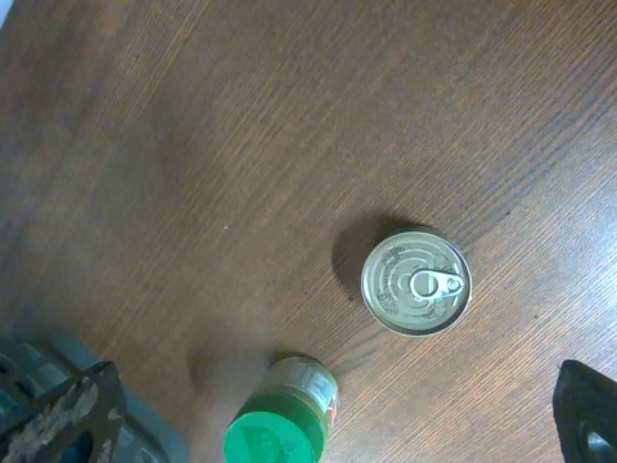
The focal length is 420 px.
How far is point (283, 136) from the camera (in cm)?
32.4
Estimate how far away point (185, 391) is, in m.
0.382
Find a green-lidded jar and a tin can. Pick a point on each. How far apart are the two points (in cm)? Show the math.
Green-lidded jar: at (278, 430), depth ≈ 27.3 cm
Tin can: at (415, 283), depth ≈ 29.1 cm
Offset in the image plane ≈ 13.3 cm
Depth offset = 29.1 - 27.3 = 1.8 cm
Distance = sqrt(offset in the image plane^2 + depth offset^2) = sqrt(13.3^2 + 1.8^2) = 13.4 cm
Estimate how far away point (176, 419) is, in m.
0.390
